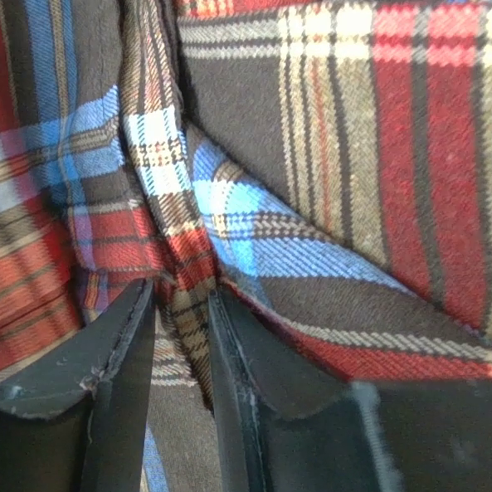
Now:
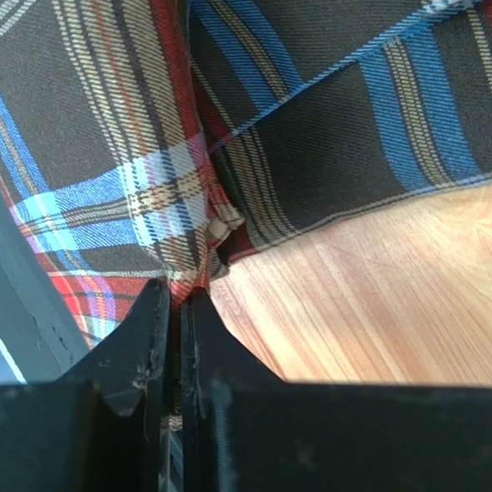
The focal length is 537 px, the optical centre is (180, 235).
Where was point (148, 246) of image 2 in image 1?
moved
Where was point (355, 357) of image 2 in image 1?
out of view
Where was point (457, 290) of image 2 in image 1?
out of view
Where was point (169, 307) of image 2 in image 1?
on the gripper
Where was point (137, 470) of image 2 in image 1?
on the gripper
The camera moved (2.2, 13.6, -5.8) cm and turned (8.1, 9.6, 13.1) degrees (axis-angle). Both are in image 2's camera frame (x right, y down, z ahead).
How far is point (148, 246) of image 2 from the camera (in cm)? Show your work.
Same point in image 1: it moved, so can't triangulate
Depth by eye ≈ 14.0 cm
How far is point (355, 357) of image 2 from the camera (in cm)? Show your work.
Same point in image 1: out of view, so can't triangulate
Depth by eye ≈ 20.5 cm
